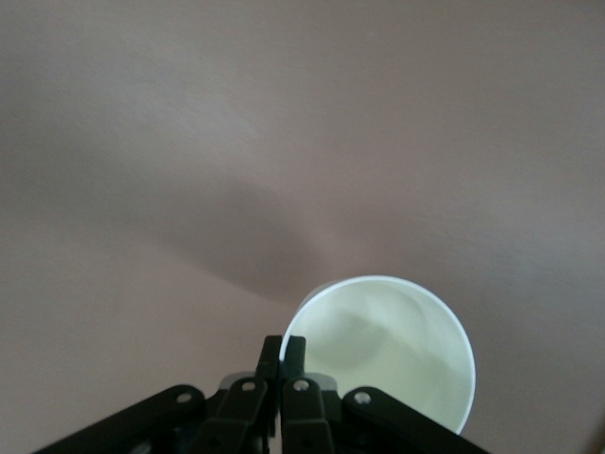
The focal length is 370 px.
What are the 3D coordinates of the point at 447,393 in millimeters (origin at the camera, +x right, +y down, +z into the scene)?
(66, 76, 166)

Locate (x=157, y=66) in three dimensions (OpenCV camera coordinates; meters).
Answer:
(-0.110, -0.122, 0.281)

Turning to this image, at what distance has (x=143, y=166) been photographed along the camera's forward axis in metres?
0.292

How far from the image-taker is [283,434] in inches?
3.49

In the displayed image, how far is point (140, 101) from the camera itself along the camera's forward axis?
28.6cm

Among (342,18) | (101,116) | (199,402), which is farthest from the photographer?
(101,116)

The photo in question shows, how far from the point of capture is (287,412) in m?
0.101

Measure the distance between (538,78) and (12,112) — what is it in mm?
401

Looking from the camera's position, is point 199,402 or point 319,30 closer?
point 199,402

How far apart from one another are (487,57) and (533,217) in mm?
124

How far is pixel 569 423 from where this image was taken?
0.300 meters

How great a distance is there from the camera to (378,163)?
0.922 ft

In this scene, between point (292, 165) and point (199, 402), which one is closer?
point (199, 402)

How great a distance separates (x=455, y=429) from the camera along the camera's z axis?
153 millimetres

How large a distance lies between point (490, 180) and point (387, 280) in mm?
162

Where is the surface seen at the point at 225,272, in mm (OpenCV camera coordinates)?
(-63, 37, 300)

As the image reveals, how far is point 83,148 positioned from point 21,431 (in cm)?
26.1

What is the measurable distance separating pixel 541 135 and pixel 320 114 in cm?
16.4

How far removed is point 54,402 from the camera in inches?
12.85

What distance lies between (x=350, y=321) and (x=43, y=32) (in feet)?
1.017

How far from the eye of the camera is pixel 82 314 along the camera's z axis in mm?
313

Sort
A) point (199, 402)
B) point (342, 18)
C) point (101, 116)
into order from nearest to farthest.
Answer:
point (199, 402) → point (342, 18) → point (101, 116)
